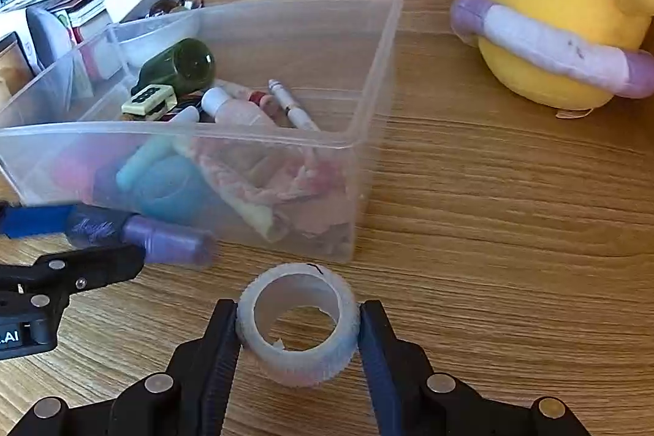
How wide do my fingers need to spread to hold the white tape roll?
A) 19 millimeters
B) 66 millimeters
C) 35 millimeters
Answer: C
